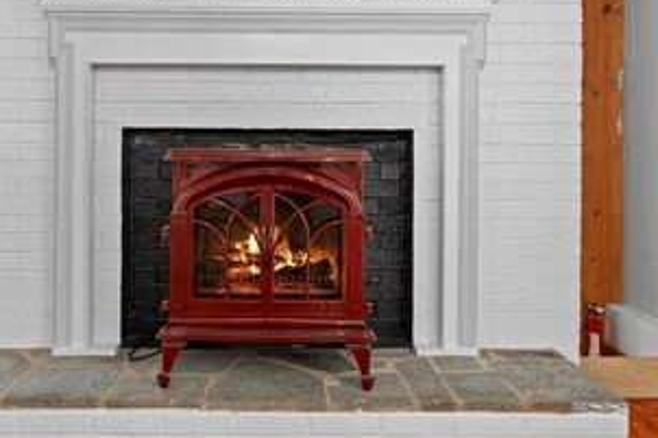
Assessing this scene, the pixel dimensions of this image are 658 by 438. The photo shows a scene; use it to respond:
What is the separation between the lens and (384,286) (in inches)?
111

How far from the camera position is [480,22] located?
2.68 m

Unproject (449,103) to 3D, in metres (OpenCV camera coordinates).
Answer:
(0.42, -0.41, 2.72)

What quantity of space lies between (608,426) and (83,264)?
174 centimetres

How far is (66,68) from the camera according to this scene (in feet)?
8.51

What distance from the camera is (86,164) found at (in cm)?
263

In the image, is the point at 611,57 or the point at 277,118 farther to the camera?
the point at 611,57

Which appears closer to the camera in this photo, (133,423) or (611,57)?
(133,423)

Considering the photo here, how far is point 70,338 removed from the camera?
2.65 meters

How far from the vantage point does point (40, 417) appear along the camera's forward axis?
219cm

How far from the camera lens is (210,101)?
2.71 m

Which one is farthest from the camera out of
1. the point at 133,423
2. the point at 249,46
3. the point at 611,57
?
the point at 611,57

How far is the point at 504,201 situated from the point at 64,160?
159 cm

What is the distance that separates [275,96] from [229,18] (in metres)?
0.32

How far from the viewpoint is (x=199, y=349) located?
264 centimetres

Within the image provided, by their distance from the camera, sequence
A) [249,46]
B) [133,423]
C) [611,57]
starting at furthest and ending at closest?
[611,57] → [249,46] → [133,423]

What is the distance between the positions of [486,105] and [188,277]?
1.26 m

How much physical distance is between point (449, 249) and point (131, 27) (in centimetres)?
137

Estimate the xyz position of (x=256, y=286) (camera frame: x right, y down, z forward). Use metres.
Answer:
(-0.23, 0.20, 2.38)

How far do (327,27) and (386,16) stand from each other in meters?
0.21

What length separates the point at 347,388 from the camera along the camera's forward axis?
2362mm

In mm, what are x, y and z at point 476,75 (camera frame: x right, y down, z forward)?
(521, -518, 2730)

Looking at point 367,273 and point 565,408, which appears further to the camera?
point 367,273
